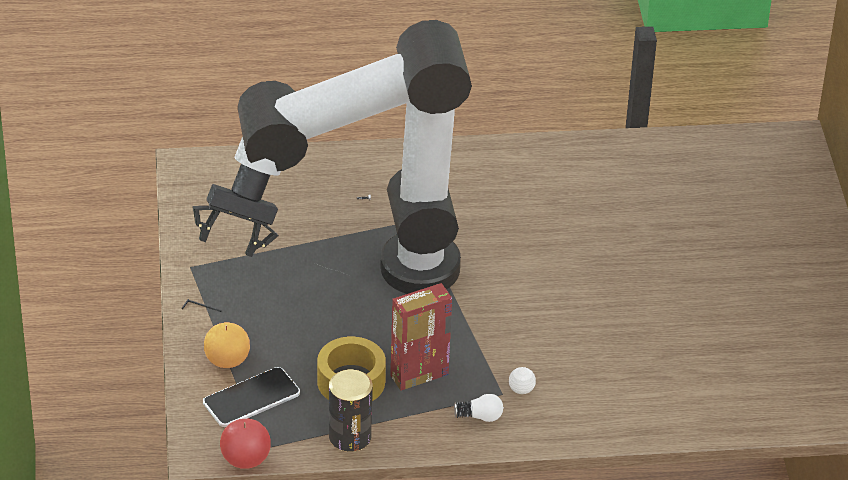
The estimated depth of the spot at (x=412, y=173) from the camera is 4.3 metres.
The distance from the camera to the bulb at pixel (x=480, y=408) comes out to 4.2 metres.
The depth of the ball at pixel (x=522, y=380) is 4.2 metres.
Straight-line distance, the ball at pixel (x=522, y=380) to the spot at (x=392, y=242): 0.4 metres.
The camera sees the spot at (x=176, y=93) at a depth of 6.0 metres.
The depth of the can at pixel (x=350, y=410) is 4.1 metres.
